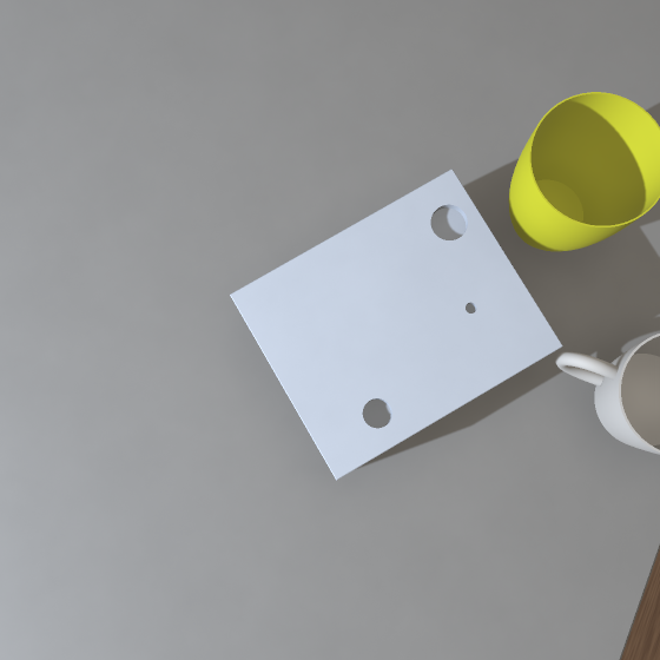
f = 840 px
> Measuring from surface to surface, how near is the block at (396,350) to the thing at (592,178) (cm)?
2 centimetres
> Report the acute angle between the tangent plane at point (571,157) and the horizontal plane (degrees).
79°
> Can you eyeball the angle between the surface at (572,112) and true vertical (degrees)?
1°
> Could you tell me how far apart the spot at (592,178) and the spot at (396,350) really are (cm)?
21 centimetres
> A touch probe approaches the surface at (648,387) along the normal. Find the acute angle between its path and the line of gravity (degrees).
0°
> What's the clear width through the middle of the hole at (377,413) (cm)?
2 centimetres
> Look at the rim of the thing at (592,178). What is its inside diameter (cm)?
9 centimetres
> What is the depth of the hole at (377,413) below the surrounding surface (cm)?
1 centimetre
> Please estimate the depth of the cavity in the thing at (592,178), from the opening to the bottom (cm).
12 centimetres
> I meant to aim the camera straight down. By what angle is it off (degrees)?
8°
